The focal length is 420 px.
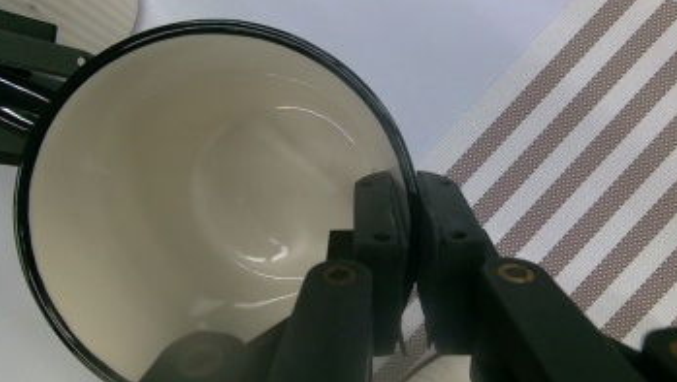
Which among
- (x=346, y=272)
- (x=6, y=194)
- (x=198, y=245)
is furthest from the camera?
(x=6, y=194)

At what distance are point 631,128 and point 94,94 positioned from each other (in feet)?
0.79

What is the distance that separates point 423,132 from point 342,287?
177 mm

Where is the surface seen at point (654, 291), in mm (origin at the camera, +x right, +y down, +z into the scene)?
(164, 52, 208)

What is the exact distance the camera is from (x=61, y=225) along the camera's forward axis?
8.7 cm

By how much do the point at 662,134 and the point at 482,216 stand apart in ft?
0.34

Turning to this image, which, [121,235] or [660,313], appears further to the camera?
[660,313]

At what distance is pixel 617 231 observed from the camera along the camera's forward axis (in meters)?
0.21

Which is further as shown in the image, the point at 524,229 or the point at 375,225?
the point at 524,229

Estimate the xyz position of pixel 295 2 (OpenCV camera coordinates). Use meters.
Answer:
(-0.025, -0.110, 0.246)

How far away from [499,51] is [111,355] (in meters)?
0.22

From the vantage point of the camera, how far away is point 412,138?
23.1 cm

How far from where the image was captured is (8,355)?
260 millimetres

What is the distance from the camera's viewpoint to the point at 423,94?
23.2 centimetres

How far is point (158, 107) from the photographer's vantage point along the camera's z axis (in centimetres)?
9.9

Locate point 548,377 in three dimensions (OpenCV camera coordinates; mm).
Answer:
(24, 21, 47)

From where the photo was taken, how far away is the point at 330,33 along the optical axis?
0.794 ft

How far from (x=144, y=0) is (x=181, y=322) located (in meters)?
0.23

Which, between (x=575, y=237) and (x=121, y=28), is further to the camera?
(x=121, y=28)

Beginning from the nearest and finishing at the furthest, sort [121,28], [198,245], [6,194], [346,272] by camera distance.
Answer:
[346,272], [198,245], [121,28], [6,194]

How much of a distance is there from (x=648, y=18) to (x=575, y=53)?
1.73 inches

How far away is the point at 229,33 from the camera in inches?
3.06

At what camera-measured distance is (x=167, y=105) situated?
0.329ft
